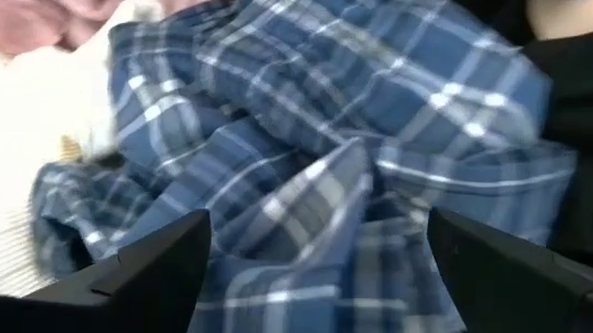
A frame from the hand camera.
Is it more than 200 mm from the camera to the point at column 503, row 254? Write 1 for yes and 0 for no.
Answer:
0
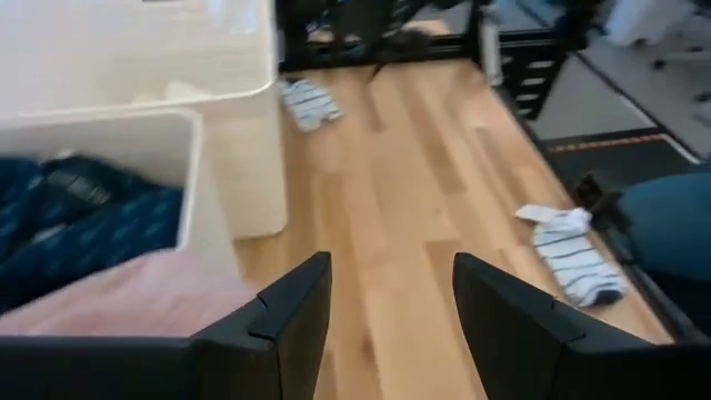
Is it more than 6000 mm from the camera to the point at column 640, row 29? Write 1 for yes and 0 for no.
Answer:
0
